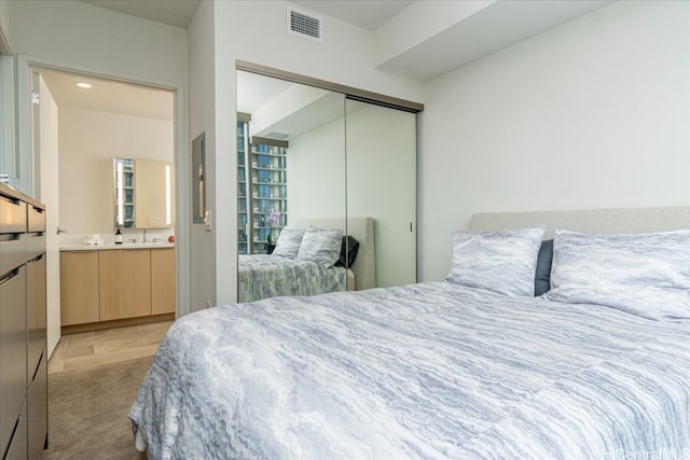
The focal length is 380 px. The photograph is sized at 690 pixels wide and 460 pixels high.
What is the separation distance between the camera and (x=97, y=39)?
109 inches

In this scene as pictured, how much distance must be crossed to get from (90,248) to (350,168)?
3001 mm

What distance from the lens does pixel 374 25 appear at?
3.02 metres

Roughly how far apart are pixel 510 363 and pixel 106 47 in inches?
129

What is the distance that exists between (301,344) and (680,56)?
7.69ft

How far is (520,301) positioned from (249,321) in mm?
1328

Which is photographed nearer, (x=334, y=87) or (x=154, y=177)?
(x=334, y=87)

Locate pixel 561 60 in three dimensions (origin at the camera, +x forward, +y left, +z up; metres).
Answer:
(2.44, -1.39, 1.09)

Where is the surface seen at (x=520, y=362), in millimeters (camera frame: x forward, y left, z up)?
(1020, -469, -355)

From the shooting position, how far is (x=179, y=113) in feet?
10.1

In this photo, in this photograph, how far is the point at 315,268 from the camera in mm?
2932

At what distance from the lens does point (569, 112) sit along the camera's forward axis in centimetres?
239

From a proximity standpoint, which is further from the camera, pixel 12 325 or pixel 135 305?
pixel 135 305

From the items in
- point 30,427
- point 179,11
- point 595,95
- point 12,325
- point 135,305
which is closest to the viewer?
point 12,325

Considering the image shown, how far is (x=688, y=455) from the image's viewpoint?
937mm

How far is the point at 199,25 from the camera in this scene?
8.94 ft

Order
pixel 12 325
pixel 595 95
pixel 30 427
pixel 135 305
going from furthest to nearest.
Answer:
pixel 135 305 > pixel 595 95 > pixel 30 427 > pixel 12 325

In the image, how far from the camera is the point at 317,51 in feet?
9.26

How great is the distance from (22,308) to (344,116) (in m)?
2.39

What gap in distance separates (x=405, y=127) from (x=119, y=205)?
11.8 ft

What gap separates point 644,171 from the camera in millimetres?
2072

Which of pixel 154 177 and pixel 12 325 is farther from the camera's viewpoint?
pixel 154 177

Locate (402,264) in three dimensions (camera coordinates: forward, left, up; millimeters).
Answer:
(3395, -515, -308)
